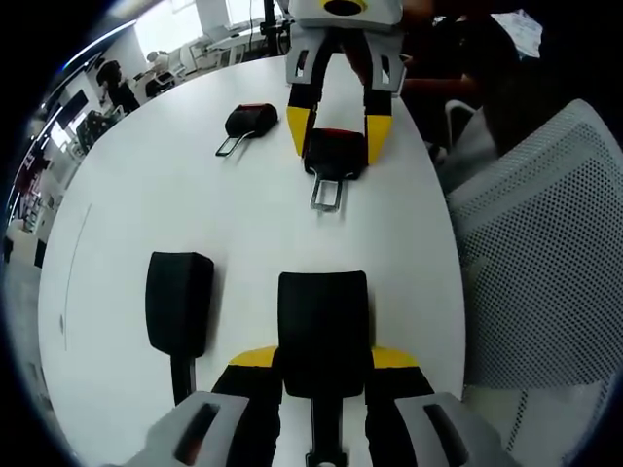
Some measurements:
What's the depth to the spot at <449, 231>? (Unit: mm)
Around 149 mm.
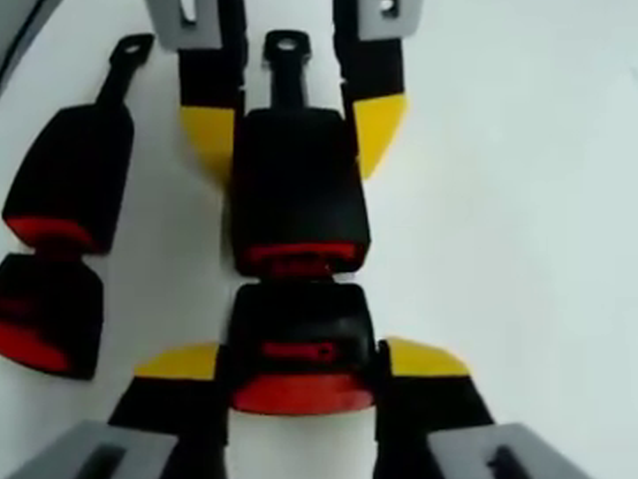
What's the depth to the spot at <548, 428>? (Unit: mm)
Around 133 mm.
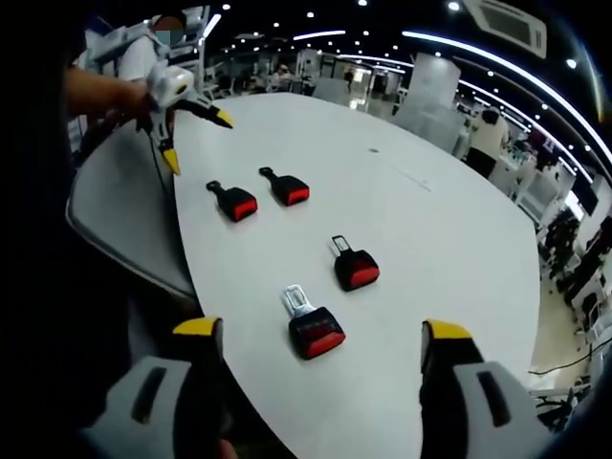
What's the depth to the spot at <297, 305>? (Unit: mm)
Around 234 mm.
